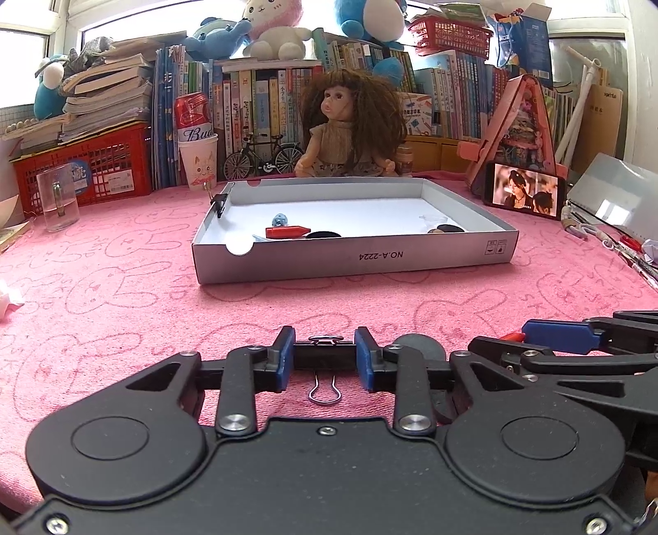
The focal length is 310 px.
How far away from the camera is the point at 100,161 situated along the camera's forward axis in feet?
1.584

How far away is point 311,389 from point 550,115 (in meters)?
0.888

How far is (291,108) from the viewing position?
59.1 centimetres

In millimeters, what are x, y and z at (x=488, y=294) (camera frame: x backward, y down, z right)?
(-232, 30, 135)

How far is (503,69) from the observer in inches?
23.85

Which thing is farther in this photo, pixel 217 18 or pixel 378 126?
pixel 217 18

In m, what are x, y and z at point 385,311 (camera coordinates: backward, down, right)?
(-0.211, 0.036, 0.041)

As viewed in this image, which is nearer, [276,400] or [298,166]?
[276,400]

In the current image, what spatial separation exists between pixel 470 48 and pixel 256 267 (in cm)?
77.2

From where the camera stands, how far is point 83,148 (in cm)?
45.6

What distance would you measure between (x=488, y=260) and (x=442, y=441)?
0.260 meters

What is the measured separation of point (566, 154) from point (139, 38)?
1063 mm

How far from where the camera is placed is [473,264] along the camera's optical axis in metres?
0.271

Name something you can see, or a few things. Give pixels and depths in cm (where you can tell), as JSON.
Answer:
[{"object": "doll", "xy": [350, 128], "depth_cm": 51.8}, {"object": "phone", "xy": [524, 190], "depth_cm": 44.6}, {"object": "black disc", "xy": [420, 345]}, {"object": "white cardboard tray", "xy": [354, 259], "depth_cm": 24.4}, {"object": "black binder clip", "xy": [325, 355], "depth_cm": 14.6}, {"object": "glass", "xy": [58, 198]}]

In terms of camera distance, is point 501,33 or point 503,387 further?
point 501,33

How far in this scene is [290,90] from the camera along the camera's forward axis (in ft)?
1.882

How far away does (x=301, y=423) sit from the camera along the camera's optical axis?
0.060m

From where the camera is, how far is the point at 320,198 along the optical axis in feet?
1.470
